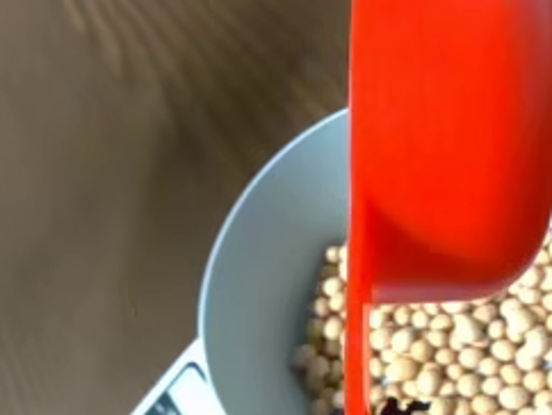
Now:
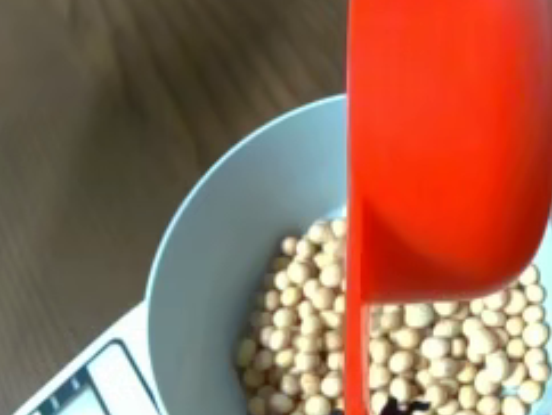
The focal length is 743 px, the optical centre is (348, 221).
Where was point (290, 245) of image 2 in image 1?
[334, 253]
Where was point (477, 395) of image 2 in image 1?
[521, 371]
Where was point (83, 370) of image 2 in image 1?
[165, 395]
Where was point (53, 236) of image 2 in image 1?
[129, 276]
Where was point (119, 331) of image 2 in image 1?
[192, 355]
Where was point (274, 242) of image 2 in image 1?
[319, 253]
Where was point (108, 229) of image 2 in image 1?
[177, 263]
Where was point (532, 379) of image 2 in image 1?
out of view
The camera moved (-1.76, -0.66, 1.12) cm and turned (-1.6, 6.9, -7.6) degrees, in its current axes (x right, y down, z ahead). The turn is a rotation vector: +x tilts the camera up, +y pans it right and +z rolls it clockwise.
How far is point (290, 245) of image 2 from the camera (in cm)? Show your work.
Match in image 1: (334, 253)
Lens distortion: small
With the camera's turn undone = (334, 253) rotated by (1.6, -6.9, 7.6) degrees = (241, 224)
Disparity in x = 241 − 290 = -49 px
Pixels from centre = 241 − 348 = -107 px
Depth = (focal length × move right − pixels from centre × move ahead) ÷ disparity = (743 × (-1.76) − (-107) × 1.12) ÷ (-49) = (-1307.68 − (-119.84)) ÷ (-49) = -1187.84 ÷ (-49) = 24.2 cm
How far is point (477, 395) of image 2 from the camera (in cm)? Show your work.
Match in image 1: (521, 371)
Lens distortion: small
With the camera's turn undone = (521, 371) rotated by (1.6, -6.9, 7.6) degrees = (409, 362)
Disparity in x = 409 − 477 = -68 px
Pixels from centre = 409 − 348 = 61 px
Depth = (focal length × move right − pixels from centre × move ahead) ÷ disparity = (743 × (-1.76) − 61 × 1.12) ÷ (-68) = (-1307.68 − 68.32) ÷ (-68) = -1376 ÷ (-68) = 20.2 cm
